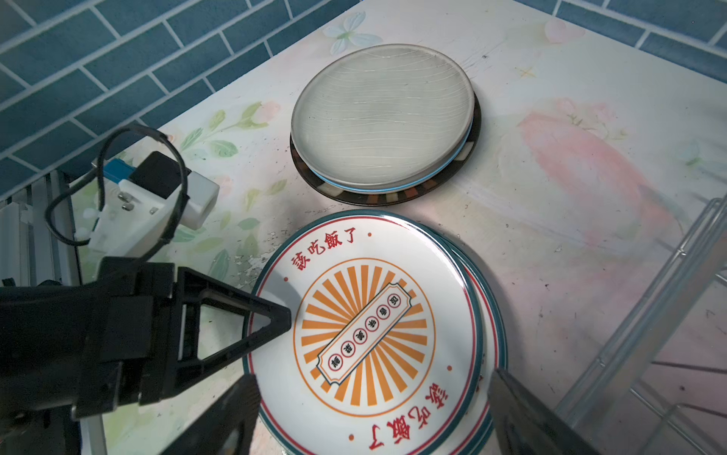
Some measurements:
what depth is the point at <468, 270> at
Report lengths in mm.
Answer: The point at <468, 270> lies at roughly 211 mm from the camera.
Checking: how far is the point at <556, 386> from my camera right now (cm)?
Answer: The z-distance from the camera to the point at <556, 386> is 19.7 cm.
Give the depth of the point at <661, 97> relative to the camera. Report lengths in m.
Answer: The distance from the camera to the point at <661, 97> is 0.292 m.
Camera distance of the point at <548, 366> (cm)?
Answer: Looking through the camera, the point at <548, 366> is about 20.3 cm away.
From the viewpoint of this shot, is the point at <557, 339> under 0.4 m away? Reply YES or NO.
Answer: YES
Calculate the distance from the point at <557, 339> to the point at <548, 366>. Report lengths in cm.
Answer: distance from the point at <557, 339> to the point at <548, 366> is roughly 2.2 cm
